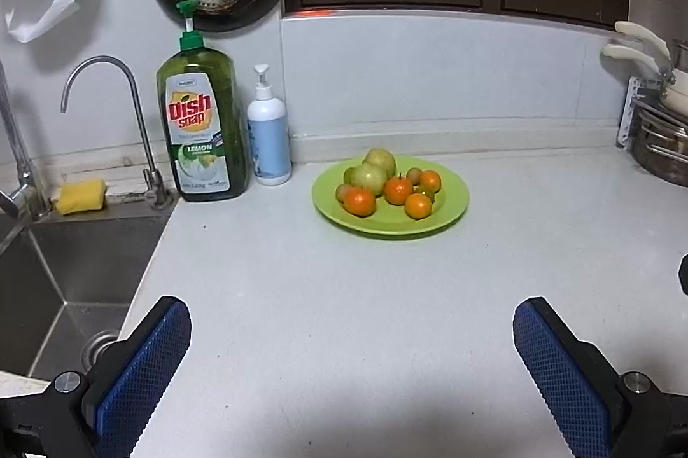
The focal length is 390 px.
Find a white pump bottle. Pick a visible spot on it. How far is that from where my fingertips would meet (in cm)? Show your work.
Where the fingertips would meet: at (351, 290), depth ~ 13.1 cm
White pump bottle: at (268, 138), depth ~ 56.8 cm
Forward = object depth - fingertip depth = 56.8 - 13.1 = 43.7 cm
Right of the fingertips ~ -12.3 cm
Down from the fingertips ~ -10.8 cm
Total distance = sqrt(forward**2 + right**2 + down**2) = sqrt(43.7**2 + (-12.3)**2 + (-10.8)**2) = 46.7 cm
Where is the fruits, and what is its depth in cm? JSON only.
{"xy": [389, 183], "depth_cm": 53.6}
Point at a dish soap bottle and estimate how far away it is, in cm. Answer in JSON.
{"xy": [201, 132], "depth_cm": 51.3}
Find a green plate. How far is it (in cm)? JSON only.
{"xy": [446, 212], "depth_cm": 50.6}
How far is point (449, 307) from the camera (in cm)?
37.5
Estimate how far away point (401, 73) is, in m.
0.642
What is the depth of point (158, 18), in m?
0.538
